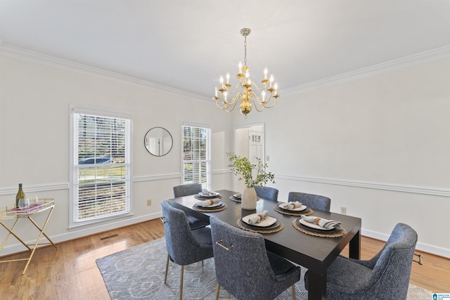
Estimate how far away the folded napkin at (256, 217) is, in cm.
162.0
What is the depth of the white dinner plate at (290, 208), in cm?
196.5
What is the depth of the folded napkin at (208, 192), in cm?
259.2
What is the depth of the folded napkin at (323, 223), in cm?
152.1
